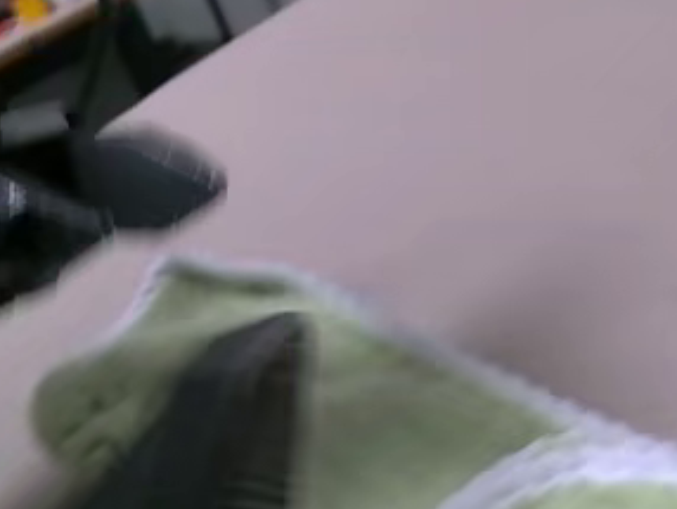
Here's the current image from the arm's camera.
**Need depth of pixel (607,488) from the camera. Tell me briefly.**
Around 25.8 cm.

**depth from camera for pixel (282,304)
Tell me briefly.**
Looks like 40.3 cm.

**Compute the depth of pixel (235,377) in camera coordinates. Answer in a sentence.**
I'd estimate 8.1 cm.

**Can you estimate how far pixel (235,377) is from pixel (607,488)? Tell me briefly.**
20.4 cm or so.

